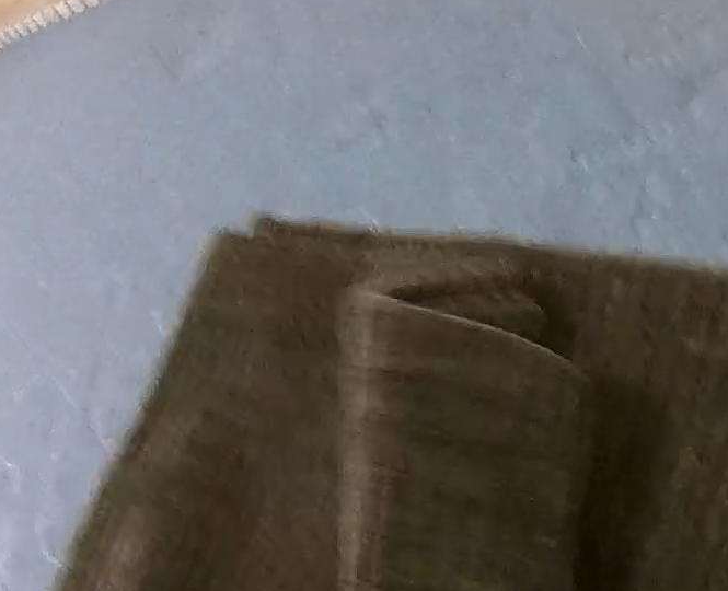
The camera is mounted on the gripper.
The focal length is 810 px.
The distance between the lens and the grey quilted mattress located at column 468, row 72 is 328 mm.
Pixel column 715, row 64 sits 254 mm from the camera.
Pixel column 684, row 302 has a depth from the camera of 192 mm.
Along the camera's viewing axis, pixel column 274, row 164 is 374 mm out.
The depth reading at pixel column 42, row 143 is 628 mm.
